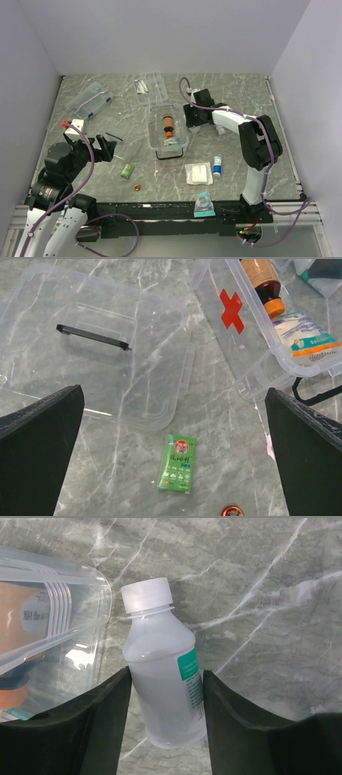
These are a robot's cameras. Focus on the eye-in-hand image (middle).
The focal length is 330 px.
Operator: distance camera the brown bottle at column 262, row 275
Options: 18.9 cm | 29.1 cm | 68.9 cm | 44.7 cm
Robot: 44.7 cm
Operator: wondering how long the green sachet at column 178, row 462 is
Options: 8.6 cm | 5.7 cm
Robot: 5.7 cm
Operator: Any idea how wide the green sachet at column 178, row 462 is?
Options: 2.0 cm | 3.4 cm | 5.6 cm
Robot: 3.4 cm
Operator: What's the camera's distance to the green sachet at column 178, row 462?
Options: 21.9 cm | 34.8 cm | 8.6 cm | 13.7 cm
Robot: 34.8 cm
